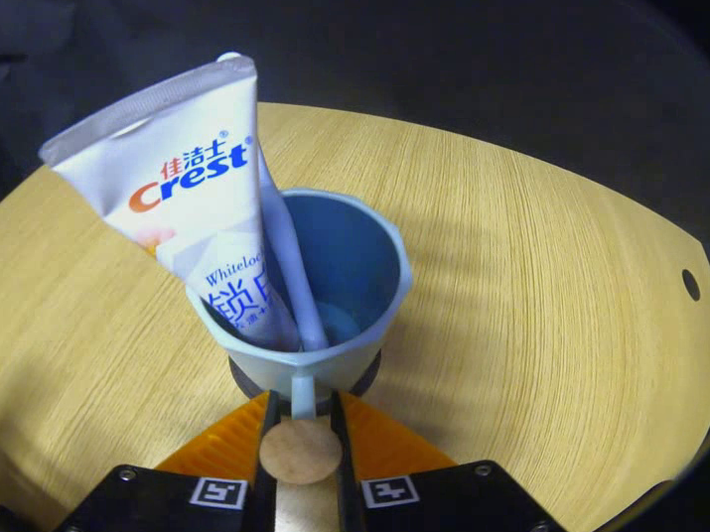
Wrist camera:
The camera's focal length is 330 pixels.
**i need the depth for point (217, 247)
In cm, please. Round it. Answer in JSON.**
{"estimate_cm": 7}

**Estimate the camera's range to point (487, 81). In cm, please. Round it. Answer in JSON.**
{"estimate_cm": 24}

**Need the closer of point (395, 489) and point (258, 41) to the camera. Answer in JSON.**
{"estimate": "point (395, 489)"}

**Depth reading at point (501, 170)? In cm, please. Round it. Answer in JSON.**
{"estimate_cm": 30}

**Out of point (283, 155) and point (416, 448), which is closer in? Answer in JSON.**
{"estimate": "point (416, 448)"}

